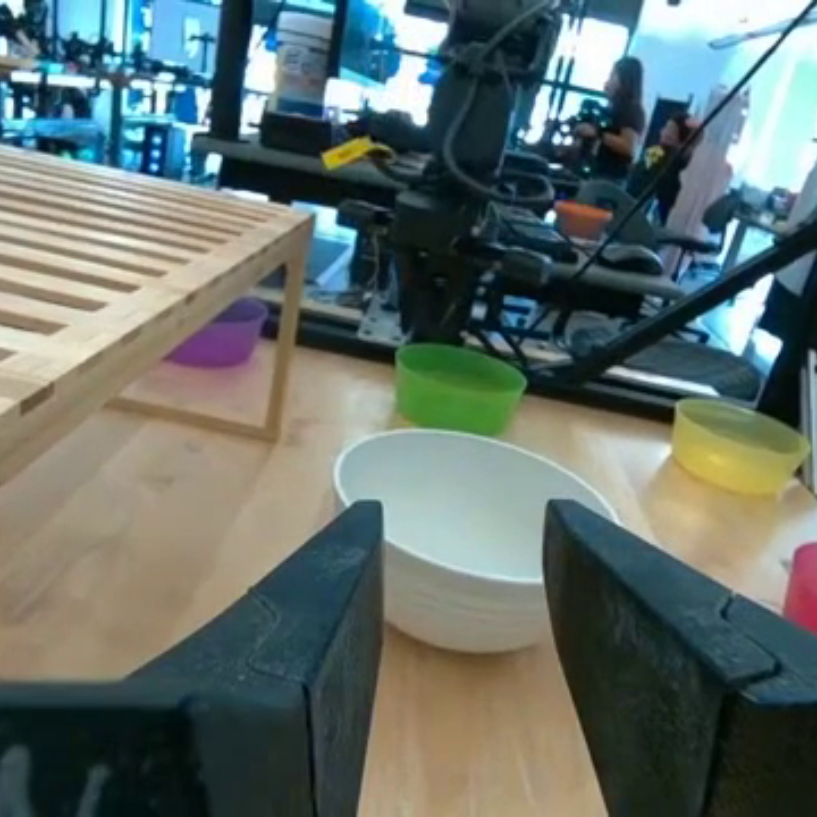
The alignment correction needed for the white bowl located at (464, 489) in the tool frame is 1.0 in right and 5.2 in down.
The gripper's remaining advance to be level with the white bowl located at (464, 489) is 11.5 in.
